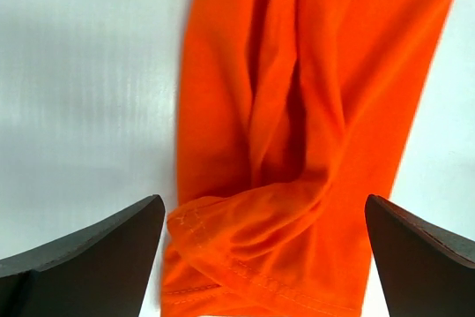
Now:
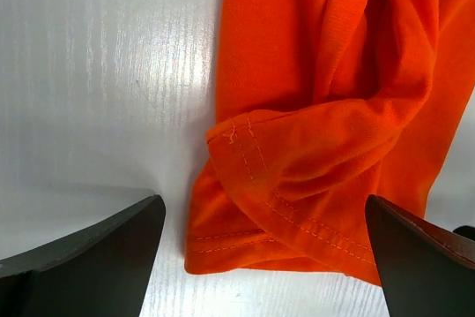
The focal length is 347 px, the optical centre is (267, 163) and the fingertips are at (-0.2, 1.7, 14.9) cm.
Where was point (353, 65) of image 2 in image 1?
[281, 154]
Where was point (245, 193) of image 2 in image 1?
[200, 258]
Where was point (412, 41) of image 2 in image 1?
[316, 139]
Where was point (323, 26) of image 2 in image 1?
[251, 131]
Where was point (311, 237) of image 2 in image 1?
[262, 289]
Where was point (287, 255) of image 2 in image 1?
[244, 304]
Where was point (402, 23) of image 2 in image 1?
[309, 124]
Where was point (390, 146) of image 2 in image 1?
[317, 214]
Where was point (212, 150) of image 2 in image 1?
[170, 229]
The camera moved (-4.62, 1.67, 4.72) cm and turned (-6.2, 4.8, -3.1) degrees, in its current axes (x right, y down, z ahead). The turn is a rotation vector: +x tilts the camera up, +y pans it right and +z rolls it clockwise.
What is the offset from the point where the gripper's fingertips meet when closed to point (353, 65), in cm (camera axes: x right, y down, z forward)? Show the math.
In image 1: (281, 154)
Lens distortion: small
Without the rotation = (281, 154) rotated by (6.2, -4.8, 3.1) degrees = (253, 116)
Disparity in x = 253 − 353 = -100 px
Pixels from centre = 253 − 267 = -14 px
Depth = (focal length × move right − pixels from centre × move ahead) ÷ disparity = (347 × (-4.62) − (-14) × 4.72) ÷ (-100) = (-1603.14 − (-66.08)) ÷ (-100) = -1537.06 ÷ (-100) = 15.4 cm
Right of the camera = (x − centre x) × depth ÷ focal length = (353 − 267) × 15.4 ÷ 347 = 3.8 cm
Down from the camera = (y − centre y) × depth ÷ focal length = (65 − 163) × 15.4 ÷ 347 = -4.3 cm
From the fingertips = (right, down, depth) − fingertips = (3.8, -4.3, 15.4) − (-0.2, 1.7, 14.9) = (4.0, -6.0, 0.5) cm
Between the fingers? no
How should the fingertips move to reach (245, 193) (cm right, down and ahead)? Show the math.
In image 1: (200, 258)
Lens distortion: small
Without the rotation = (200, 258) rotated by (6.2, -4.8, 3.1) degrees = (167, 216)
Disparity in x = 167 − 245 = -78 px
Pixels from centre = 167 − 267 = -100 px
Depth = (focal length × move right − pixels from centre × move ahead) ÷ disparity = (347 × (-4.62) − (-100) × 4.72) ÷ (-78) = (-1603.14 − (-472)) ÷ (-78) = -1131.14 ÷ (-78) = 14.5 cm
Right of the camera = (x − centre x) × depth ÷ focal length = (245 − 267) × 14.5 ÷ 347 = -0.9 cm
Down from the camera = (y − centre y) × depth ÷ focal length = (193 − 163) × 14.5 ÷ 347 = 1.3 cm
From the fingertips = (right, down, depth) − fingertips = (-0.9, 1.3, 14.5) − (-0.2, 1.7, 14.9) = (-0.7, -0.4, -0.4) cm
Between the fingers? yes
